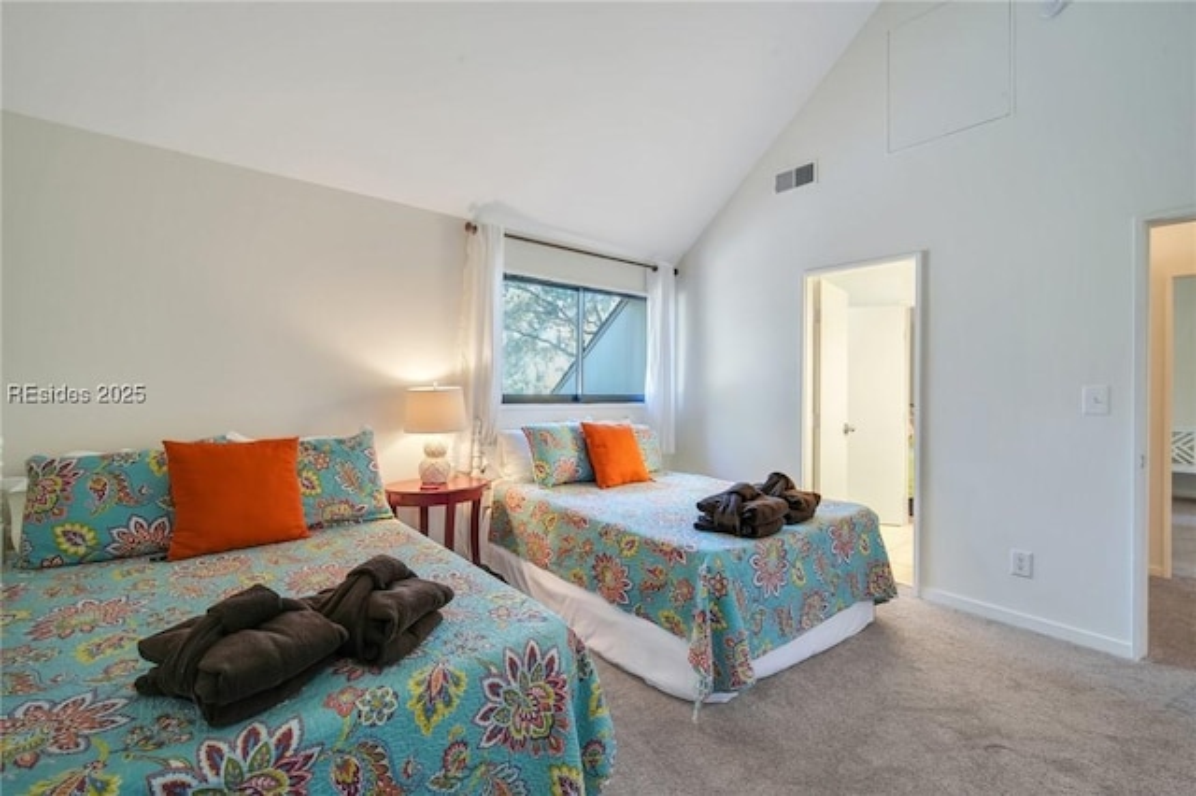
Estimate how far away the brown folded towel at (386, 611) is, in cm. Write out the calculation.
Edge pixels: (348, 657), (442, 583)
Real size ~ 27.7 cm
Size in pixels = sqrt((442 - 348)**2 + (657 - 583)**2) = 120 px
Focal length ~ 520 px
Distance = focal length * real size / size in pixels = 520 * 27.7 / 120 = 120.0 cm
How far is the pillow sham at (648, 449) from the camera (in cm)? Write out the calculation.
Edge pixels: (640, 423), (658, 472)
Real size ~ 36.0 cm
Size in pixels = sqrt((658 - 640)**2 + (472 - 423)**2) = 52 px
Distance = focal length * real size / size in pixels = 520 * 36.0 / 52 = 360.0 cm
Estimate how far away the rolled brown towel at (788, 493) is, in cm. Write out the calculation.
Edge pixels: (761, 483), (815, 515)
Real size ~ 29.4 cm
Size in pixels = sqrt((815 - 761)**2 + (515 - 483)**2) = 63 px
Distance = focal length * real size / size in pixels = 520 * 29.4 / 63 = 242.7 cm
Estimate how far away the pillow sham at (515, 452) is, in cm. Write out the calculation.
Edge pixels: (512, 428), (518, 482)
Real size ~ 33.8 cm
Size in pixels = sqrt((518 - 512)**2 + (482 - 428)**2) = 54 px
Distance = focal length * real size / size in pixels = 520 * 33.8 / 54 = 325.5 cm
